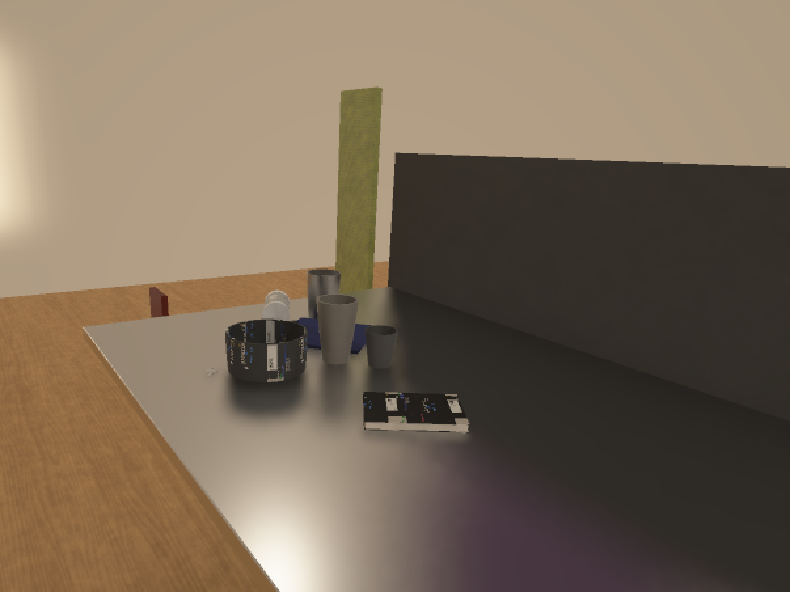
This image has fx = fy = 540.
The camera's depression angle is 14°.
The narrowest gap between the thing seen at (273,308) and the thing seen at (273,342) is 19 cm.
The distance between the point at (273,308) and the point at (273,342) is 20 cm.
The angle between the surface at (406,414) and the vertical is 90°.
